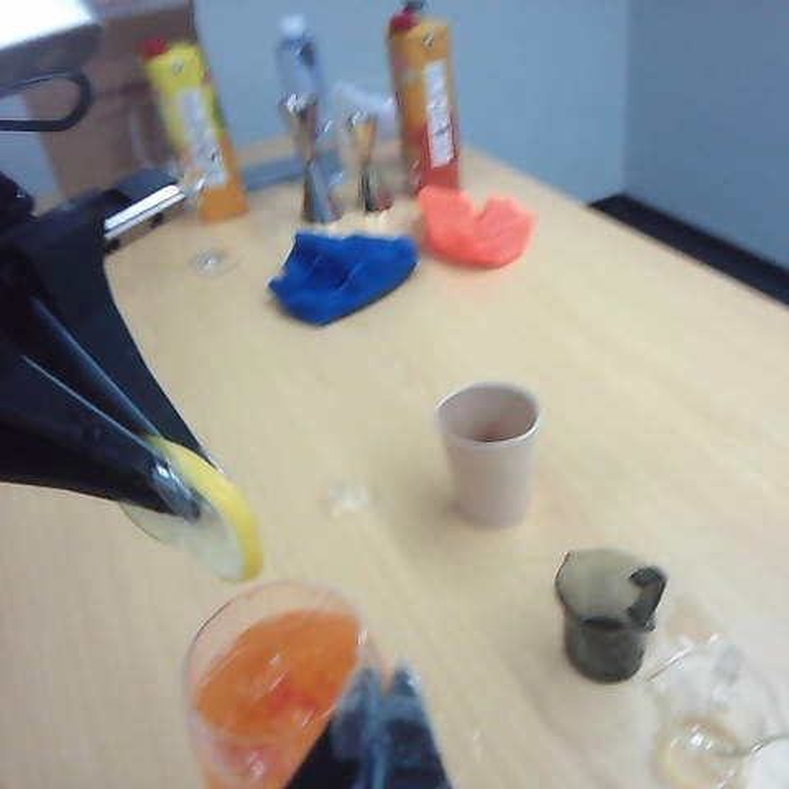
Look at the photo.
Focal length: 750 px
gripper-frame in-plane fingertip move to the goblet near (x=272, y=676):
62 millimetres left; 154 millimetres down
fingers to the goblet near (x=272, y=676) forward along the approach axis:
119 millimetres
